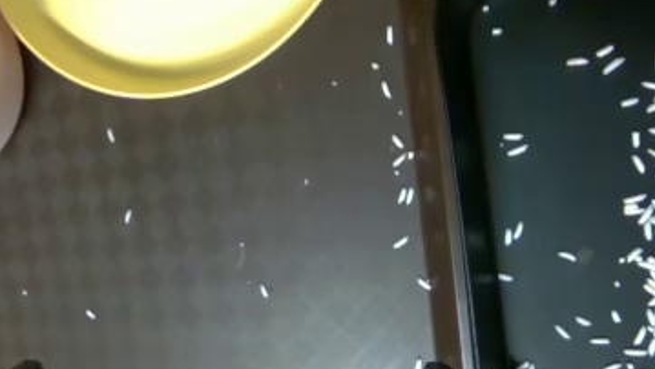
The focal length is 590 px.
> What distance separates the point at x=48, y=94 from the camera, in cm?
27.2 cm
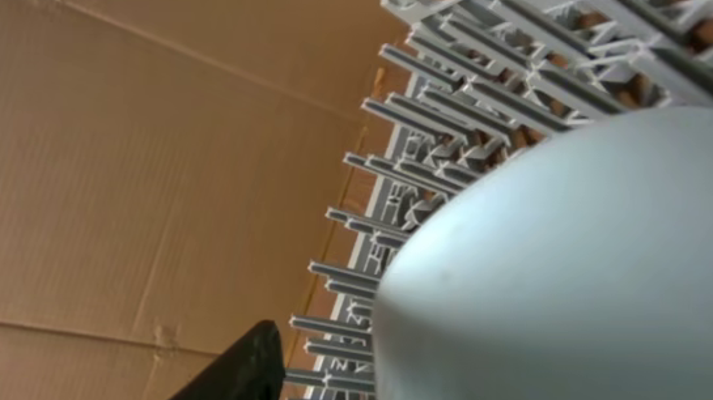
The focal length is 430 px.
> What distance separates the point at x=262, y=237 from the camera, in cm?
60.4 cm
